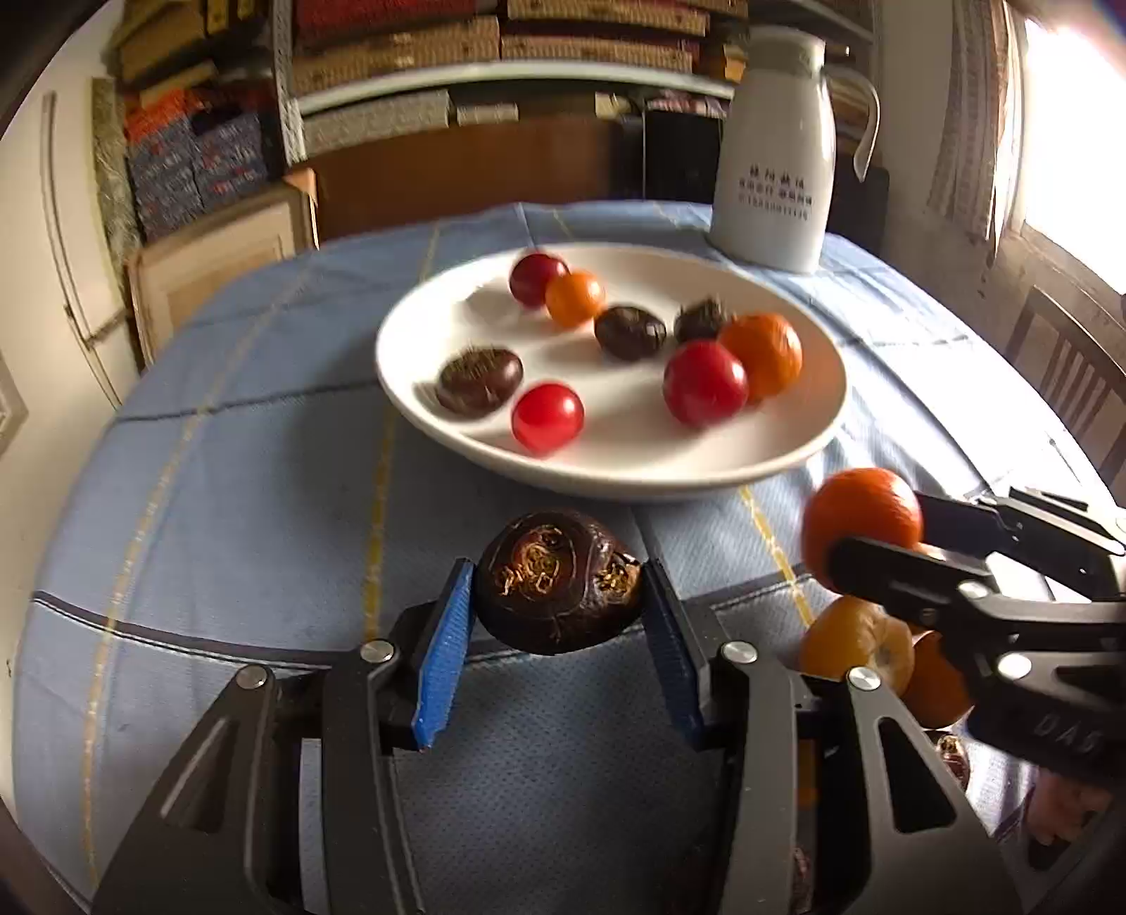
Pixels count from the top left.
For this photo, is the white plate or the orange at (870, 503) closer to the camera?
the orange
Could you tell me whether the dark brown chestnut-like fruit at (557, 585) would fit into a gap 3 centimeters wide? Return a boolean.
false
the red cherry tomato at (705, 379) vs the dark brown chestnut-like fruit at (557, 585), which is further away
the red cherry tomato
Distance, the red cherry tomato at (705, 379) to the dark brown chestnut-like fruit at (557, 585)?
around 11.2 centimeters
